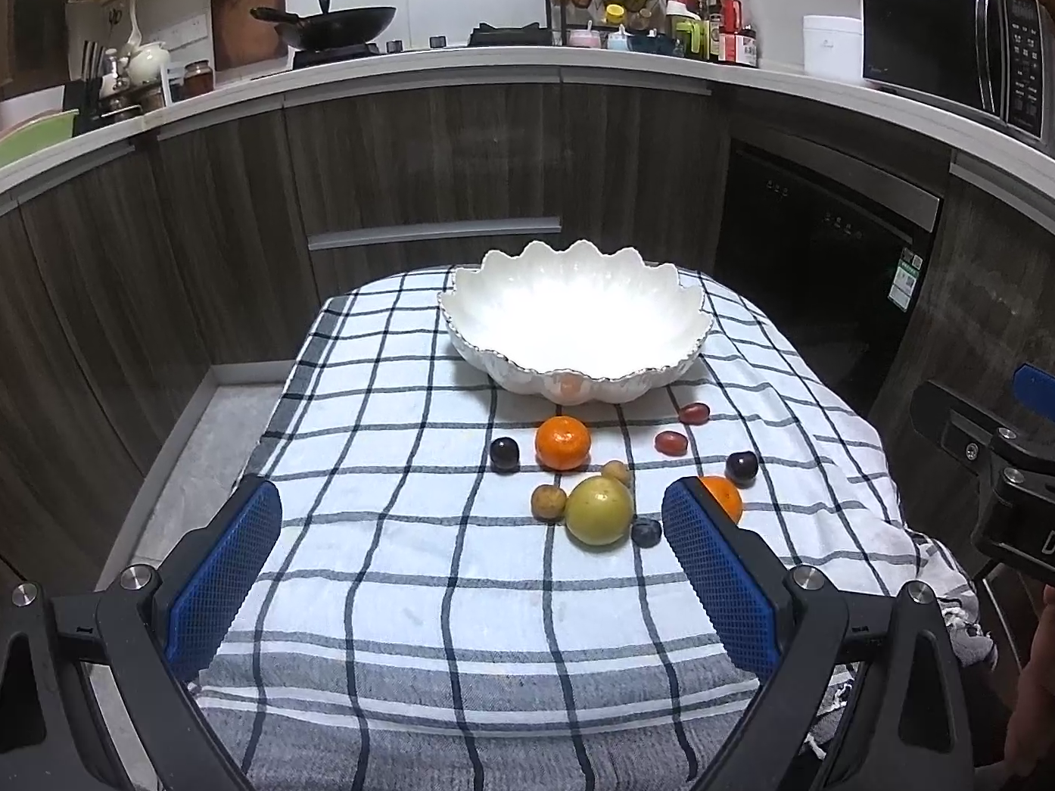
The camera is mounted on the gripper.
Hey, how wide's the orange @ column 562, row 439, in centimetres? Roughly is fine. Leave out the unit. 4
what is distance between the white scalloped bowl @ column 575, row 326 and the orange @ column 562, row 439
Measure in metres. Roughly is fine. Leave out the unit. 0.21
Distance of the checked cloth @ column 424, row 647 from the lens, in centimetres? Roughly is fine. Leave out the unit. 24
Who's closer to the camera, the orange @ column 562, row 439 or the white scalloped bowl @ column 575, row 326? orange
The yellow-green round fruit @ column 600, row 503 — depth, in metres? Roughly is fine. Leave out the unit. 0.28
